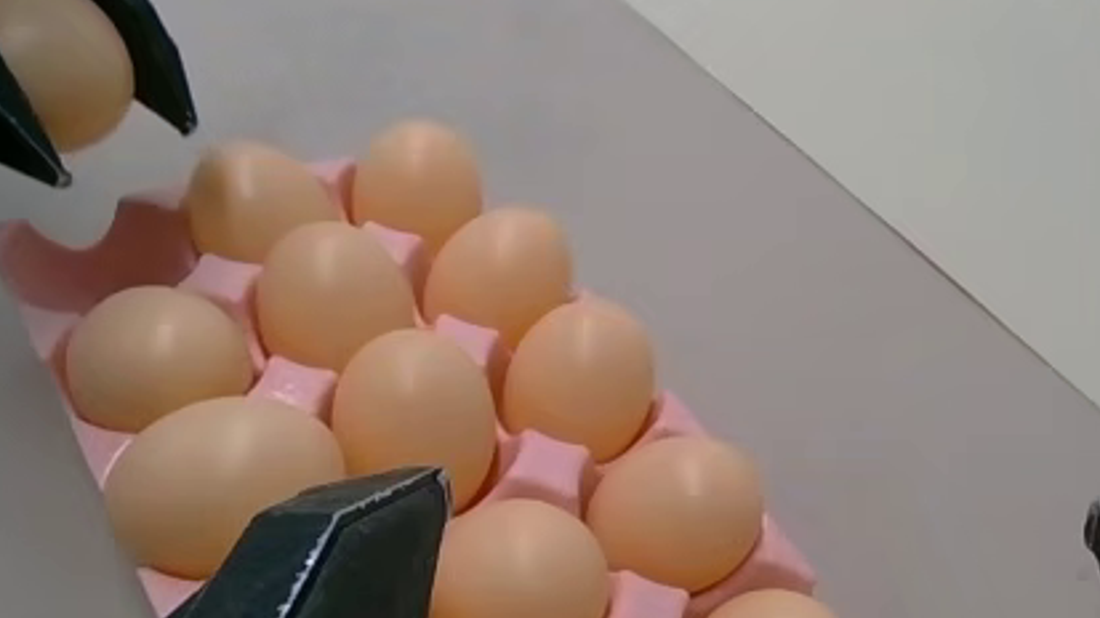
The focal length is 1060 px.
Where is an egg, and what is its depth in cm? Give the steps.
Pixel: (187, 486)
Edges: (124, 542), (298, 411)
Span in the image = sqrt((298 - 124)^2 + (542 - 411)^2) = 218 px
Real span ≈ 4.4 cm
Distance = focal length * real span / span in the image = 1060 * 4.4 / 218 = 21.4 cm
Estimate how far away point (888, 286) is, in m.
0.399
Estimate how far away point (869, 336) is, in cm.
37.6
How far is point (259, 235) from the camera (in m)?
0.290
